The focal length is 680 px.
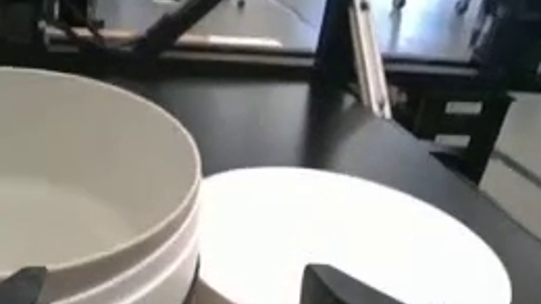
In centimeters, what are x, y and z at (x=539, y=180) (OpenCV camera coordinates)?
(101.8, 11.6, 291.5)

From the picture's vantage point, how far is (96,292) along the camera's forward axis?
187 millimetres

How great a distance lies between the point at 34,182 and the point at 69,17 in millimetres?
507

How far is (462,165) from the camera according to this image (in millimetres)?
920

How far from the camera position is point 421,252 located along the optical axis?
331mm

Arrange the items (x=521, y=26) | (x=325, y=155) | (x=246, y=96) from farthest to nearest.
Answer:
(x=521, y=26) → (x=246, y=96) → (x=325, y=155)

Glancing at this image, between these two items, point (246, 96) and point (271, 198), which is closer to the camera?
point (271, 198)

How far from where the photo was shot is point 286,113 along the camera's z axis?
68.9 centimetres

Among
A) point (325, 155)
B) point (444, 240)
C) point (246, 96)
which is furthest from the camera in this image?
point (246, 96)

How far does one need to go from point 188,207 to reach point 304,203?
0.16 metres

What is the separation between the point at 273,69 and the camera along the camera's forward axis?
80.4 centimetres

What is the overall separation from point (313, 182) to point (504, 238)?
7.83 inches

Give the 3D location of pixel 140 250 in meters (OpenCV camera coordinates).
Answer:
(-0.038, 0.029, 0.195)

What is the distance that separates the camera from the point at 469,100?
0.89 m

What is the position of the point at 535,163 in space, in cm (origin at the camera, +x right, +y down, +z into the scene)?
(106.0, 5.4, 308.4)

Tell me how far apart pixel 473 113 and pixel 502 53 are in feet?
0.26

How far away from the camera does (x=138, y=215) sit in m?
0.28

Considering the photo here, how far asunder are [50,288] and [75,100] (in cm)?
13.6

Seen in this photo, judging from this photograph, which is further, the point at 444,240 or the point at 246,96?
the point at 246,96

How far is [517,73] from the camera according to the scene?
0.90m

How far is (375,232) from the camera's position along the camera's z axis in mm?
351

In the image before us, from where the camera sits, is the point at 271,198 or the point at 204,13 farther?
the point at 204,13

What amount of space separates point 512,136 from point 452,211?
9.688 feet
